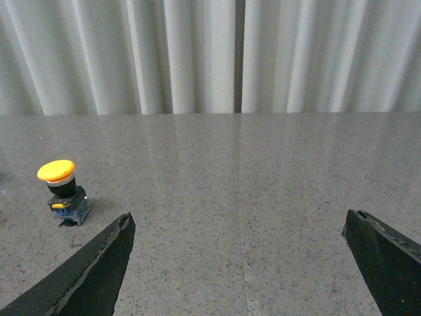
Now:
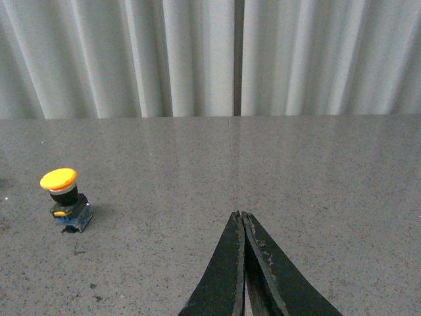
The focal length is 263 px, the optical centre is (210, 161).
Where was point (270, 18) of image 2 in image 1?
[271, 15]
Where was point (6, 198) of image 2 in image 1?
[3, 192]
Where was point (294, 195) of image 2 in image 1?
[295, 189]
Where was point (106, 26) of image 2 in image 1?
[107, 22]
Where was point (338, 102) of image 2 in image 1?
[339, 99]
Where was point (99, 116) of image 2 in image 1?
[99, 113]
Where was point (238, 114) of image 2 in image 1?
[239, 111]
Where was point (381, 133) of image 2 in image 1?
[383, 130]
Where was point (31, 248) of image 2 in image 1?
[28, 241]
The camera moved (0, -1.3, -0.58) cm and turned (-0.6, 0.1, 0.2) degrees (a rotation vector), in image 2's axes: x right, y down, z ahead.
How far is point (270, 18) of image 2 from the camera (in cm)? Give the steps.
Match in image 1: (271, 15)
Lens distortion: small
Without the rotation = (271, 15) rotated by (0.6, -0.1, -0.2) degrees = (270, 11)
Disparity in y = 11 - 18 = -7 px, too small to triangulate
Depth ≈ 57.9 cm
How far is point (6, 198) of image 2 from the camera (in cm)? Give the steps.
Match in image 1: (3, 192)
Lens distortion: small
Without the rotation = (3, 192) rotated by (0.6, -0.1, -0.2) degrees = (3, 190)
Disparity in y = 190 - 198 = -8 px, too small to triangulate
Depth ≈ 39.5 cm
